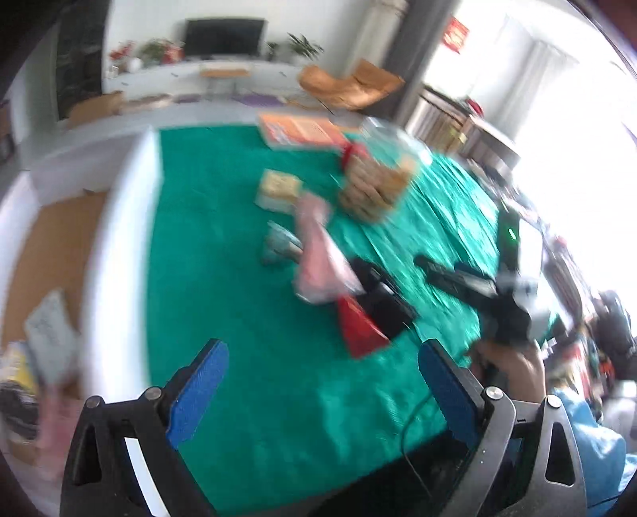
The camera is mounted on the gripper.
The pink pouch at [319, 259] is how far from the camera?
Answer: 29.8 centimetres
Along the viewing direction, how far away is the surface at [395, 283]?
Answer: 31.6 centimetres
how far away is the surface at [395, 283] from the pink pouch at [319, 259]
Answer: 10.7 centimetres
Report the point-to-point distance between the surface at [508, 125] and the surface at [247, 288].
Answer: 385.2 centimetres
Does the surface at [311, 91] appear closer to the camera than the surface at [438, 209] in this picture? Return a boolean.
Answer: false
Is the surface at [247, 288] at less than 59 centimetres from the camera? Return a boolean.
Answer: true
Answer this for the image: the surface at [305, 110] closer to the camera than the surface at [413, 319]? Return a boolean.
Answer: false
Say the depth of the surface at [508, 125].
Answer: 218.5 centimetres
